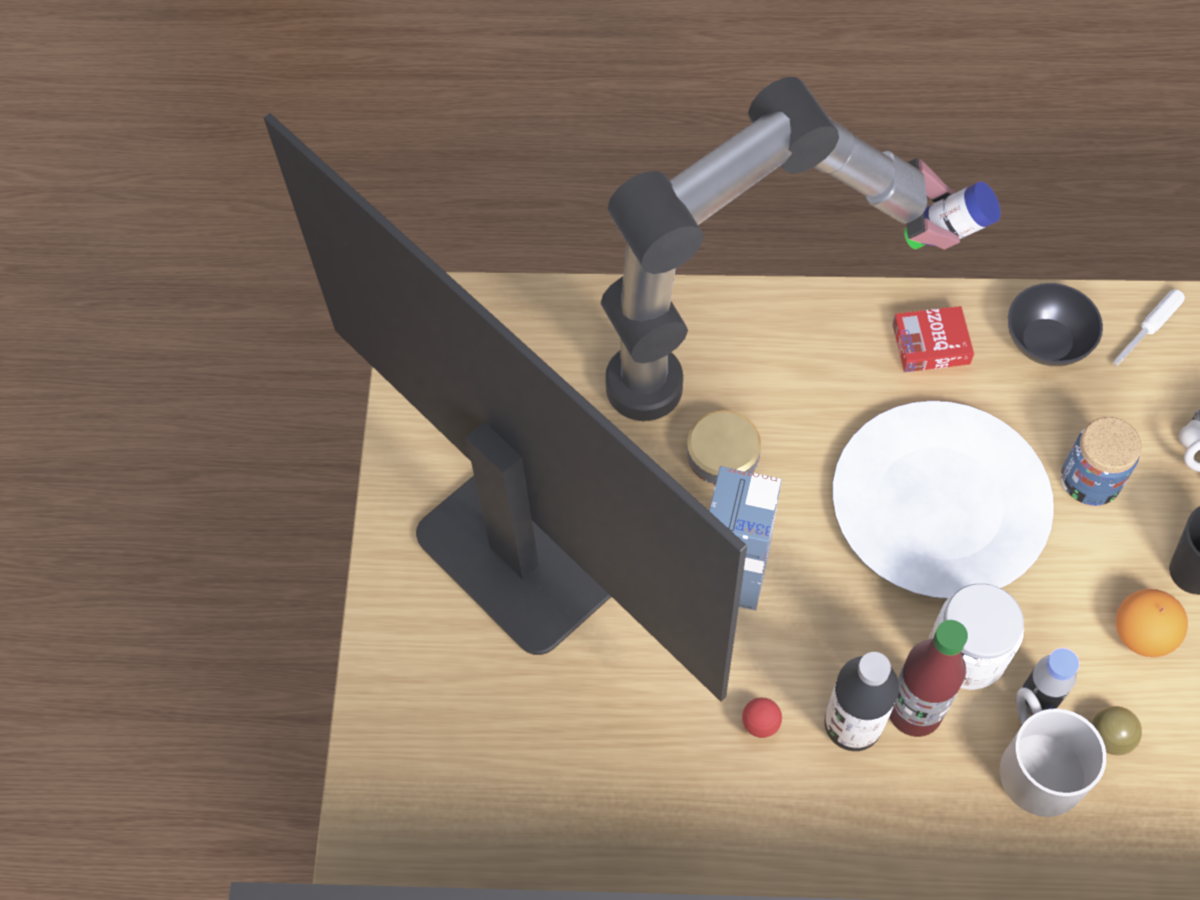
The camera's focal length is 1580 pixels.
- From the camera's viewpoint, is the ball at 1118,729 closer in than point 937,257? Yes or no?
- yes
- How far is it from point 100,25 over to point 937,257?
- It's about 1.7 m.
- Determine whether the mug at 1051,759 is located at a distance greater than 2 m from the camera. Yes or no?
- no
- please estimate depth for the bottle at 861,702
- Somewhere near 1.6 m.
